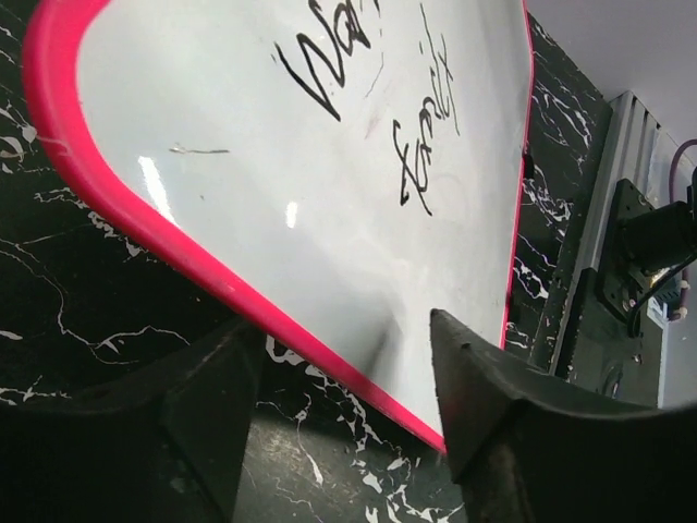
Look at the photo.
1. What's the depth to pixel (513, 463)?
roughly 73 mm
2. Calculate the distance from pixel (513, 463) to pixel (627, 53).
roughly 728 mm
3. What distance separates pixel (131, 86) from the camera?
roughly 73 mm
4. checking depth order, pixel (432, 158) or pixel (150, 150) nearer the camera?
pixel (150, 150)
